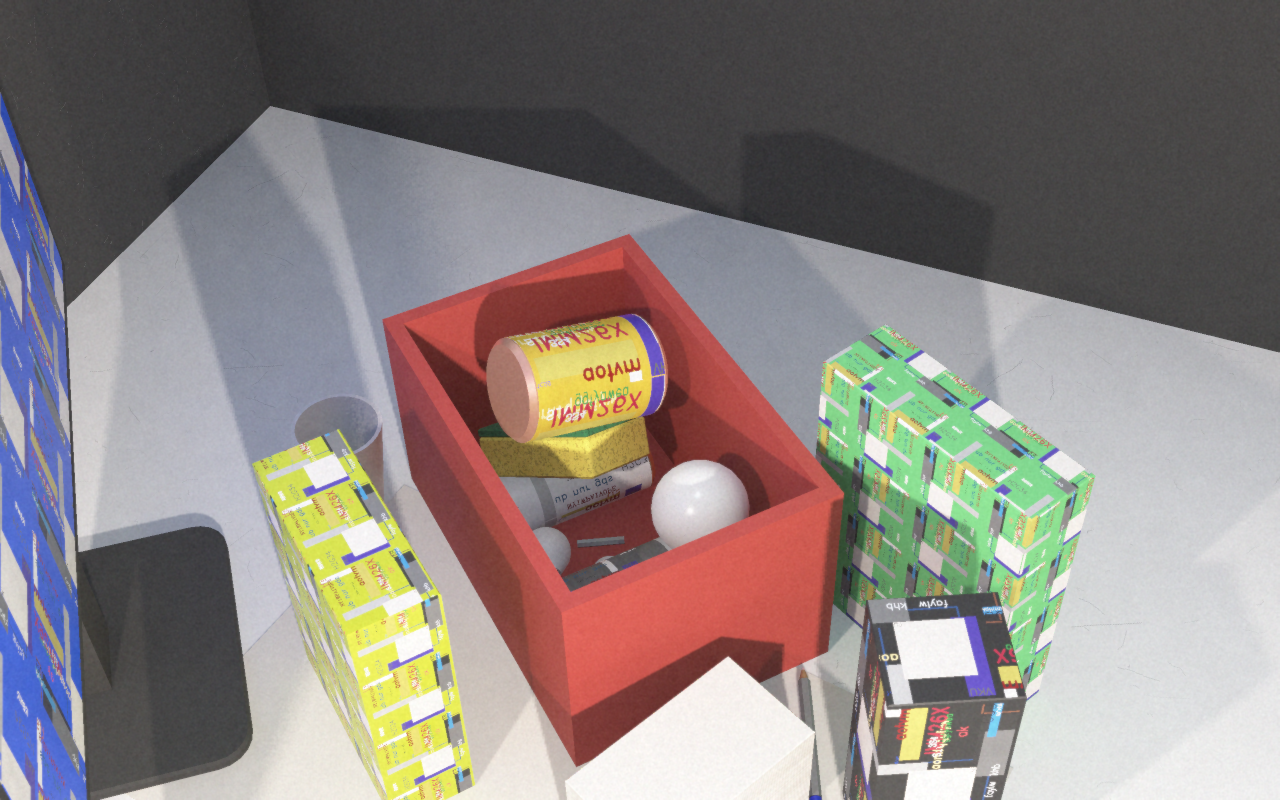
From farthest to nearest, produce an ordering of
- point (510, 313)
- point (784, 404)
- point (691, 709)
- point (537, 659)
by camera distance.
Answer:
point (784, 404), point (510, 313), point (537, 659), point (691, 709)

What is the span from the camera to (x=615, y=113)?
146.3cm

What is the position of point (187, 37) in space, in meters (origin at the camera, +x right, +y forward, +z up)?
(-0.421, 1.483, 0.337)

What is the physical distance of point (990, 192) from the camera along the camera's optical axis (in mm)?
1356

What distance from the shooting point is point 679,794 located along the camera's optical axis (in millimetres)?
961

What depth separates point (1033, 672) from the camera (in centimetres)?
108.0

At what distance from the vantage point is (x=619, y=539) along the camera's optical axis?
1.207 m

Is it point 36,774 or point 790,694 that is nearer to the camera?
point 36,774

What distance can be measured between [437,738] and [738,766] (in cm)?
19.2

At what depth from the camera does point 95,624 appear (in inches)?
43.68

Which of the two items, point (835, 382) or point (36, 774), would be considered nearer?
point (36, 774)

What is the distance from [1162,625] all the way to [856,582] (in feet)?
0.745

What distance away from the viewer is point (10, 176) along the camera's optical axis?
1104mm

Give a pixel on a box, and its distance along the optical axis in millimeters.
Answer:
(368, 619), 911 millimeters

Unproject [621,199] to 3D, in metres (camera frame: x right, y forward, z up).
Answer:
(-0.018, 1.517, 0.191)

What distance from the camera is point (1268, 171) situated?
4.064ft

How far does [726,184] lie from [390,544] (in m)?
0.632

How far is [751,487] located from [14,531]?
494mm
